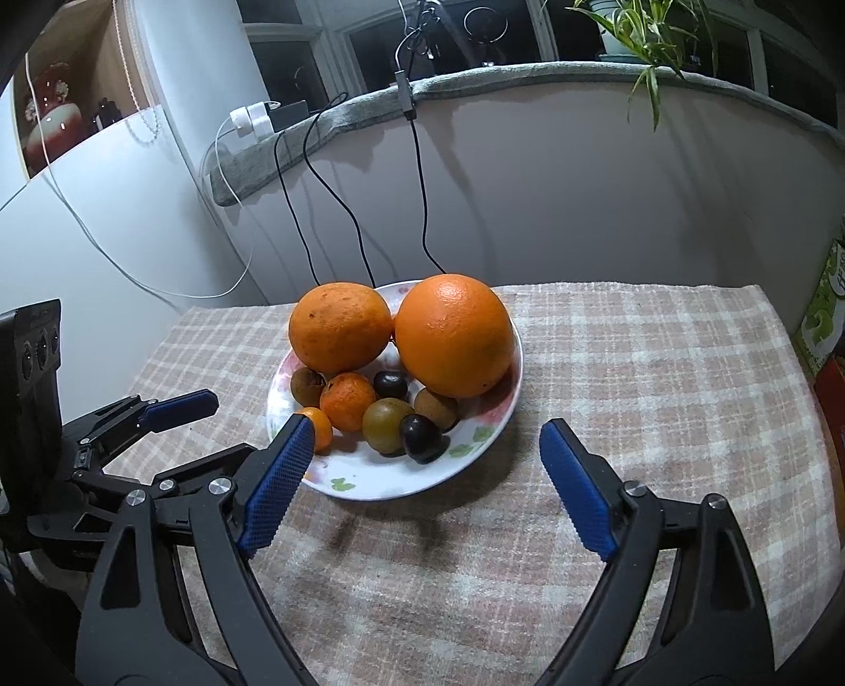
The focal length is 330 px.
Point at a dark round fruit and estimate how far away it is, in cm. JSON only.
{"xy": [391, 384], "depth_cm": 20.1}
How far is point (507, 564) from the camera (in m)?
0.127
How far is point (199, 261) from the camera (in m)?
0.502
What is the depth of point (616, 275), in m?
0.416
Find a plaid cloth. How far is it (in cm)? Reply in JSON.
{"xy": [465, 582], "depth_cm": 12.5}
